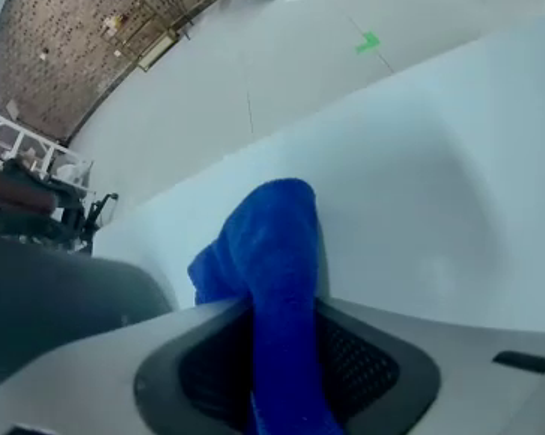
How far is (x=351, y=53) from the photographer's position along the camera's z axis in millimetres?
1021

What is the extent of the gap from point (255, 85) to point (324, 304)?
1.52 meters

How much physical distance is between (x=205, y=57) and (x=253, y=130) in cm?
121.8

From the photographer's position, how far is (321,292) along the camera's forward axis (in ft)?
0.43

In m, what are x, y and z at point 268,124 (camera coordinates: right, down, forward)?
(-0.022, -0.522, 1.189)

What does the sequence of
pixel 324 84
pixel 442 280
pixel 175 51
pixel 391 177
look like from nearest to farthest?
1. pixel 442 280
2. pixel 391 177
3. pixel 324 84
4. pixel 175 51

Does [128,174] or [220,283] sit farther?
[128,174]

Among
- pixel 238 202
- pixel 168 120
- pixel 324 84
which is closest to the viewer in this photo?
pixel 238 202

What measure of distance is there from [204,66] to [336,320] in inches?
87.46

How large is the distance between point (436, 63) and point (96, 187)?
9.877ft

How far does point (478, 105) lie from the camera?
0.10 m

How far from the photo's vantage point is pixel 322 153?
0.15 meters

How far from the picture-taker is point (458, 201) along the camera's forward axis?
0.10 m

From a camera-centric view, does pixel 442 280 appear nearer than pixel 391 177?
Yes

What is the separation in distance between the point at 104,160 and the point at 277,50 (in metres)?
2.37

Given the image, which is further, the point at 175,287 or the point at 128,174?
the point at 128,174

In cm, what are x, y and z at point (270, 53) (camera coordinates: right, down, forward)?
(-1.8, -116.1, 132.5)

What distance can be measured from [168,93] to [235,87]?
958 millimetres

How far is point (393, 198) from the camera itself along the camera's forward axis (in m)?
0.12

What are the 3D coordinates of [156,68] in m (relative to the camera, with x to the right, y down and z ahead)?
(-1.500, -1.847, 2.257)

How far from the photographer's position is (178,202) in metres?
0.21

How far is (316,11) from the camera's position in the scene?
1.21 meters

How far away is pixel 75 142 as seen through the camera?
3.42m
